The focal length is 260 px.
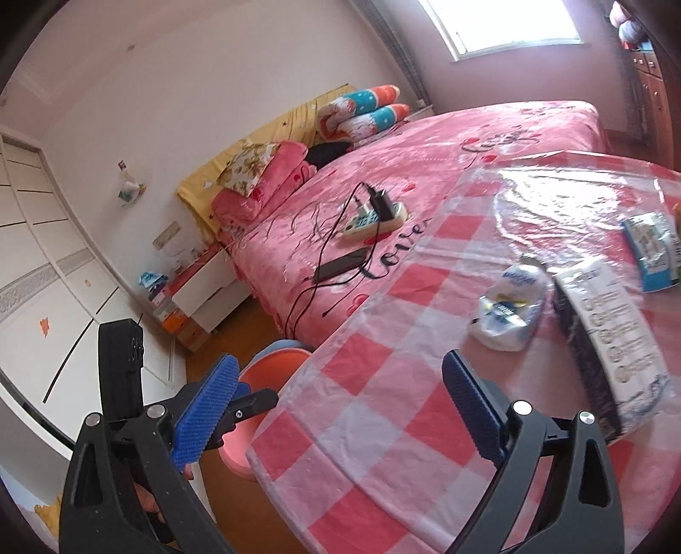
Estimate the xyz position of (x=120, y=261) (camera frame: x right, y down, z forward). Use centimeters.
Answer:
(-179.3, -17.0, 153.8)

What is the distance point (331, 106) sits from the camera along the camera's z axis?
167.4cm

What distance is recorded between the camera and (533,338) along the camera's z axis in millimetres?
162

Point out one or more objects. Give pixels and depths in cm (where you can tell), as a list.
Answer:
- box (608, 341)
- pouch (510, 307): 17.9 cm

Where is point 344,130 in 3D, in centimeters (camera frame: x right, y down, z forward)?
(1.0, -119.1, 181.3)

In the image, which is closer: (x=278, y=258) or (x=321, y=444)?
(x=321, y=444)

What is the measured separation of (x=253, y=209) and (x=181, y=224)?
81.5 cm

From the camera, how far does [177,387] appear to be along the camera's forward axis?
4.446 feet

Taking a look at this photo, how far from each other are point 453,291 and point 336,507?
22.2cm

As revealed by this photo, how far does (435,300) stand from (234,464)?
1.109ft

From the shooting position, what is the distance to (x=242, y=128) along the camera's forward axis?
70.40 inches

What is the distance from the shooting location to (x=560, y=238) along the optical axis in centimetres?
20.7

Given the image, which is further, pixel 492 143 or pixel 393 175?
pixel 393 175

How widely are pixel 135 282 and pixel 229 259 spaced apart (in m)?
0.953

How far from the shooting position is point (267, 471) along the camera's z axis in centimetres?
18.7

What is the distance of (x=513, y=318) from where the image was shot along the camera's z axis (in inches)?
6.53

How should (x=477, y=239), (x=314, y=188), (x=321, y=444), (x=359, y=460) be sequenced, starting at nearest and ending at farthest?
1. (x=359, y=460)
2. (x=321, y=444)
3. (x=477, y=239)
4. (x=314, y=188)

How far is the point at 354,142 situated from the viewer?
5.900 feet
